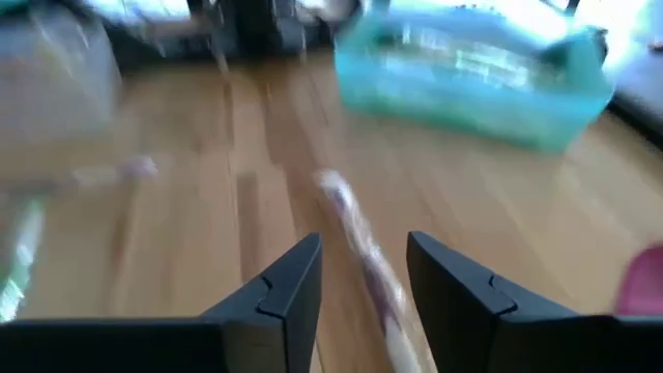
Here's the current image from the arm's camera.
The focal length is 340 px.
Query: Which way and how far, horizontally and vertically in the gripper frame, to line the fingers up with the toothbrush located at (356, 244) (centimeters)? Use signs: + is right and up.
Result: [0.3, -7.9]
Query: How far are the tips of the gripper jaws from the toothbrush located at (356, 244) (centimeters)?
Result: 15.7
